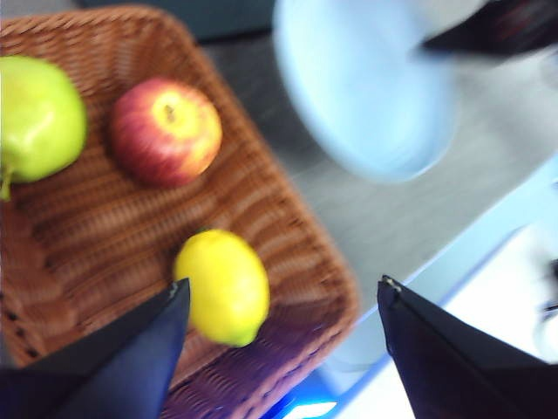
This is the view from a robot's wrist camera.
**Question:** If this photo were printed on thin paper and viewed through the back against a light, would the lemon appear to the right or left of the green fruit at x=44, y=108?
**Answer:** left

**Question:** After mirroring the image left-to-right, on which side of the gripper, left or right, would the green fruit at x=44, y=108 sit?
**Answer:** right

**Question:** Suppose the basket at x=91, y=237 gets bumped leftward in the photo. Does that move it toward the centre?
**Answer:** no

